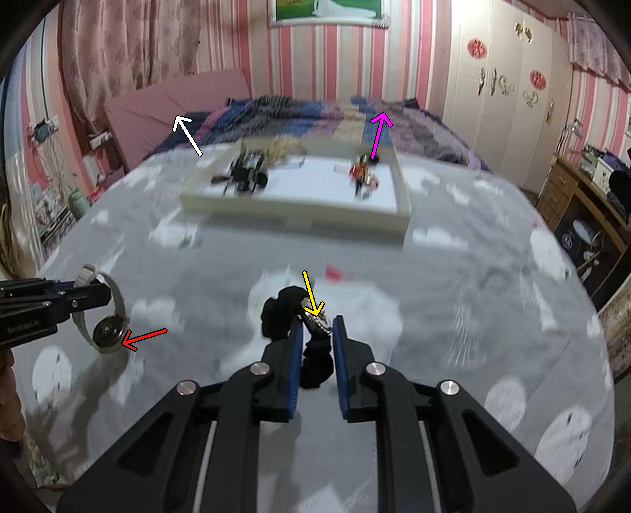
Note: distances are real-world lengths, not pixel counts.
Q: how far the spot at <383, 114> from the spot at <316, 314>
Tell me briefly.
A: They're about 2.031 meters apart.
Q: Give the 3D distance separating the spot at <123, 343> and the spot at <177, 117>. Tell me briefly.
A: Straight line: 2.009 meters.
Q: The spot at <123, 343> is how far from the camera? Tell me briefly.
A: Its depth is about 0.155 meters.
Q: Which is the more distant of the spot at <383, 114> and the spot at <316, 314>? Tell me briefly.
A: the spot at <383, 114>
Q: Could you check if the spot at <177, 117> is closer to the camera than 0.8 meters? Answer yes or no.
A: No.
